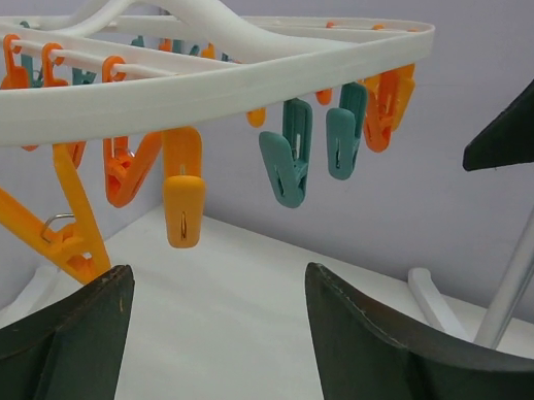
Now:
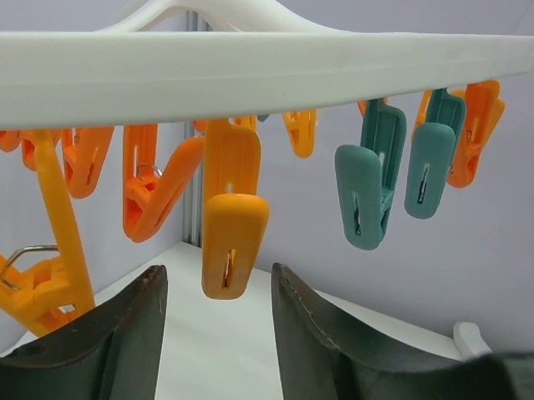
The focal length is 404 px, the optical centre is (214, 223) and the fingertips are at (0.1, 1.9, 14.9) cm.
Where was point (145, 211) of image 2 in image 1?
[123, 184]
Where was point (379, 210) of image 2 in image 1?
[296, 178]
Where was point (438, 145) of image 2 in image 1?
[343, 125]
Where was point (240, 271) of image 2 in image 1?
[192, 226]
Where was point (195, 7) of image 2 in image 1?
[154, 4]
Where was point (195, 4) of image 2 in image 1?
[154, 1]
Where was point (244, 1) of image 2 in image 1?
[193, 3]
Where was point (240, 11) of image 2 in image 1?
[190, 12]
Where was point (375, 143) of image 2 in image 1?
[293, 127]
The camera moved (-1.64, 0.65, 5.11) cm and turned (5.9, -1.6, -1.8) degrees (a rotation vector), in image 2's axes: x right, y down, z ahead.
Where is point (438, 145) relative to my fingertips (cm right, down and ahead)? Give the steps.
Same point in image 1: (343, 125)
Lens distortion: small
Corrected for the turn = (343, 125) rotated by (-5.9, 1.6, 1.8) degrees = (355, 172)
Disparity in x = 355 − 438 = -83 px
Pixels from centre = 355 − 214 = 141 px
Depth = (focal length × move right − pixels from centre × move ahead) / disparity = (404 × (-1.64) − 141 × 5.11) / (-83) = (-662.56 − 720.51) / (-83) = -1383.07 / (-83) = 16.7 cm
Right of the camera = (x − centre x) × depth / focal length = (438 − 214) × 16.7 / 404 = 9.3 cm
Down from the camera = (y − centre y) × depth / focal length = (145 − 223) × 16.7 / 404 = -3.2 cm
From the fingertips = (right, down, depth) − fingertips = (9.3, -3.2, 16.7) − (0.1, 1.9, 14.9) = (9.2, -5.1, 1.8) cm
Between the fingers? no
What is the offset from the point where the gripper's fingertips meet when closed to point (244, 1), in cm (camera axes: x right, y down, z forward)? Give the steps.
Same point in image 1: (193, 3)
Lens distortion: small
Corrected for the turn = (193, 3) rotated by (-5.9, 1.6, 1.8) degrees = (211, 54)
Disparity in y = 54 − 1 = 53 px
Pixels from centre = 54 − 223 = -169 px
Depth = (focal length × move down − pixels from centre × move ahead) / disparity = (404 × 0.65 − (-169) × 5.11) / 53 = (262.6 − (-863.59)) / 53 = 1126.19 / 53 = 21.2 cm
Right of the camera = (x − centre x) × depth / focal length = (244 − 214) × 21.2 / 404 = 1.6 cm
Down from the camera = (y − centre y) × depth / focal length = (1 − 223) × 21.2 / 404 = -11.6 cm
From the fingertips = (right, down, depth) − fingertips = (1.6, -11.6, 21.2) − (0.1, 1.9, 14.9) = (1.5, -13.5, 6.3) cm
Between the fingers? no
